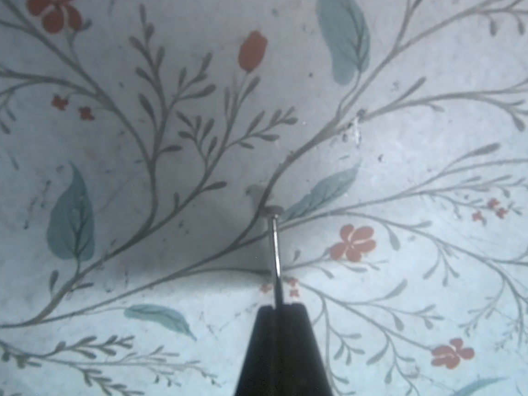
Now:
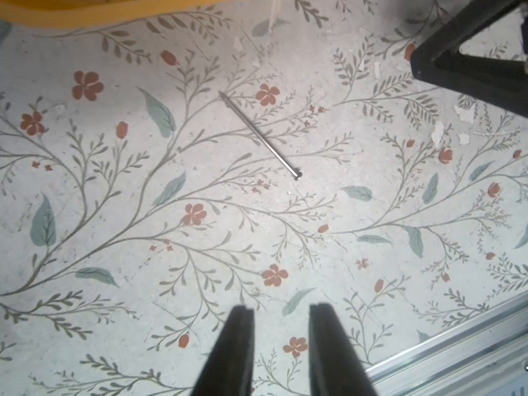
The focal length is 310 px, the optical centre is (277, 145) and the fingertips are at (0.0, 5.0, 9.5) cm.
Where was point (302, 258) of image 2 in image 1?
[507, 335]
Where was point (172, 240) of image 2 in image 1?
[301, 280]
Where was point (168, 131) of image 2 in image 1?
[350, 70]
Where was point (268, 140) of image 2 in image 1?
out of view
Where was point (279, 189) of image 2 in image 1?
[522, 221]
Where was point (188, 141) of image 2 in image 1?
[384, 100]
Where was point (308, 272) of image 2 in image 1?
[508, 355]
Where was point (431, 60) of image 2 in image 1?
out of view
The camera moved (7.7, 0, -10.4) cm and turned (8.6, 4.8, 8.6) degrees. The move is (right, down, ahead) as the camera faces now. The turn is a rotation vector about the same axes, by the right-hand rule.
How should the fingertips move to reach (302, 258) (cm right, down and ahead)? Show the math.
Same point in image 1: (507, 335)
Lens distortion: small
Corrected for the turn = (507, 335) rotated by (-8.6, -4.8, -8.6) degrees = (519, 353)
Shift in x = 519 - 302 = 217 px
Pixels from centre = 519 - 277 = 242 px
Depth = (focal length × move right - pixels from centre × move ahead) / shift = (310 × 7.7 - 242 × (-10.4)) / 217 = (2387 - (-2516.8)) / 217 = 4903.8 / 217 = 22.6 cm
Right of the camera ≈ 1.8 cm
Down from the camera ≈ 7.7 cm
From the fingertips = (right, down, depth) - fingertips = (1.8, 7.7, 22.6) - (0.0, 5.0, 9.5) = (1.8, 2.7, 13.1) cm
Is that point where the fingertips would close? no
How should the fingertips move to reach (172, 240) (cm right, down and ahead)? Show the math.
Same point in image 1: (301, 280)
Lens distortion: small
Corrected for the turn = (301, 280) rotated by (-8.6, -4.8, -8.6) degrees = (301, 335)
Shift in x = 301 - 172 = 129 px
Pixels from centre = 301 - 277 = 24 px
Depth = (focal length × move right - pixels from centre × move ahead) / shift = (310 × 7.7 - 24 × (-10.4)) / 129 = (2387 - (-249.6)) / 129 = 2636.6 / 129 = 20.4 cm
Right of the camera ≈ -7.0 cm
Down from the camera ≈ 5.9 cm
From the fingertips = (right, down, depth) - fingertips = (-7.0, 5.9, 20.4) - (0.0, 5.0, 9.5) = (-7.0, 0.9, 10.9) cm
Is that point where the fingertips would close? no
